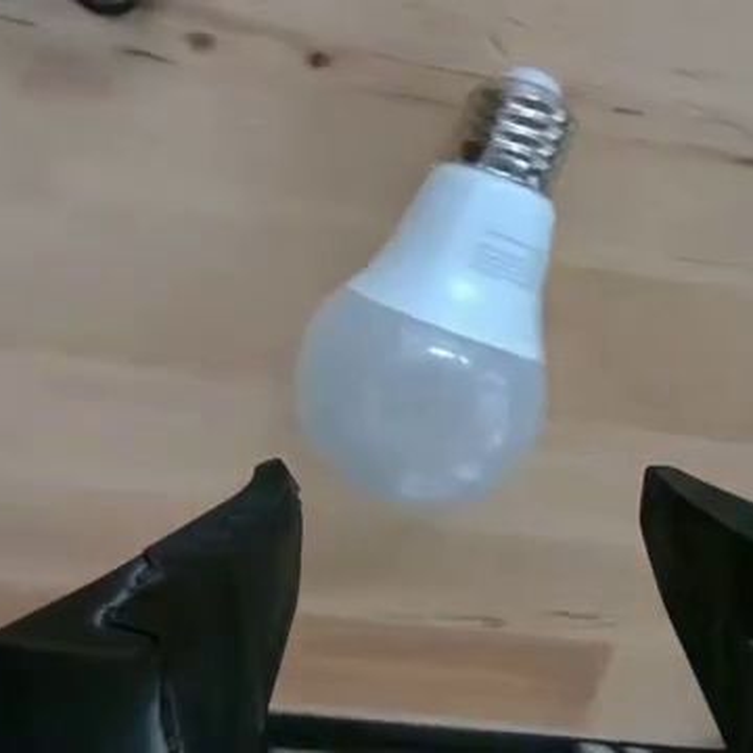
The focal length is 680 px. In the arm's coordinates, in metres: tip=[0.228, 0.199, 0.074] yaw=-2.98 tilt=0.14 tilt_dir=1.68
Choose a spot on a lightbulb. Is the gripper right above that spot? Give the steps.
Lightbulb: pixel (423, 362)
Going straight down, the gripper lands at: (460, 380)
Gap right in the image: about -0.008 m
Gap up in the image: about 0.002 m
Image right, in the arm's axes = (cos(yaw), sin(yaw)) = (cos(-2.98), sin(-2.98)) = (-0.987, -0.161)
Image up, in the arm's axes = (-sin(yaw), cos(yaw)) = (0.161, -0.987)
Move = gap right * image right + gap up * image up = -0.008 * (-0.987, -0.161) + 0.002 * (0.161, -0.987) = (0.008, -0.001) m
Target = tip + move = (0.228, 0.199) + (0.008, -0.001) = (0.236, 0.198) m
Distance to move = sqrt(0.008^2 + (-0.001)^2) = 0.008 m
Lined up (within 0.02 m)? 0.008 < 0.02, so yes
